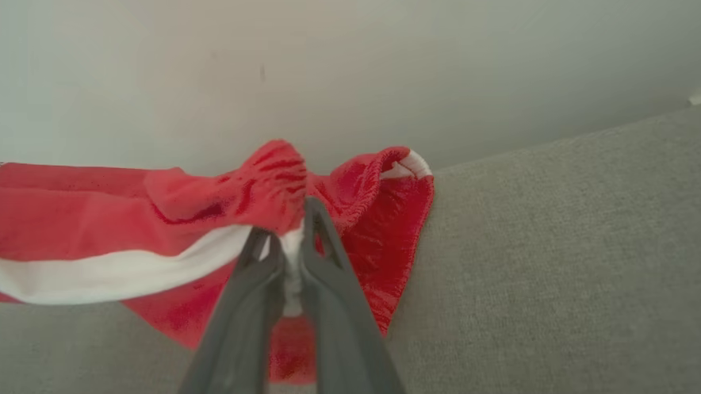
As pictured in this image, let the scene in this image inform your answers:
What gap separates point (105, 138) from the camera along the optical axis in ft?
1.203

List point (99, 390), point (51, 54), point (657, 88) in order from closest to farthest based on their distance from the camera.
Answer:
1. point (99, 390)
2. point (51, 54)
3. point (657, 88)

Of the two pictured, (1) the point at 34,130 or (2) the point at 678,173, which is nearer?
(2) the point at 678,173

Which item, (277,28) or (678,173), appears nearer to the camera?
(678,173)

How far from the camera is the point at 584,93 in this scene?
37.5cm

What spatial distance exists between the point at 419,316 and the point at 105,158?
0.375m

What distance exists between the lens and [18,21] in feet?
0.906

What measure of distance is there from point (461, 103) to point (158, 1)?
0.271 meters

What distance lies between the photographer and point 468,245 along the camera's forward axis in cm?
18.7

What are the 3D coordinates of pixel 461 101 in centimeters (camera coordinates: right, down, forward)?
(10.2, -8.9, 37.0)

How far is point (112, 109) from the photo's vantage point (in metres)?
0.344

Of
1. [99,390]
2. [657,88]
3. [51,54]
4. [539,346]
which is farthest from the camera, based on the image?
[657,88]

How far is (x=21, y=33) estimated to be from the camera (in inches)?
11.13

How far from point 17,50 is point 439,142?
1.289 ft

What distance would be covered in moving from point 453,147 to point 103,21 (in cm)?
33.7

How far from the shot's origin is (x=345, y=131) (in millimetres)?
386

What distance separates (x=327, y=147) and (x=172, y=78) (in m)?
0.160

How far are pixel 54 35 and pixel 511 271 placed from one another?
0.368 meters

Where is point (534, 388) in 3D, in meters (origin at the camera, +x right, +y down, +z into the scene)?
(0.064, 0.066, 0.139)

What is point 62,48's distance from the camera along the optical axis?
11.62 inches

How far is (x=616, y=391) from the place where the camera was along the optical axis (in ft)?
0.436

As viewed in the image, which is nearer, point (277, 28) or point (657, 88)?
point (277, 28)

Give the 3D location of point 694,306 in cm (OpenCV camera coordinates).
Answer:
(12.2, 3.9, 14.4)
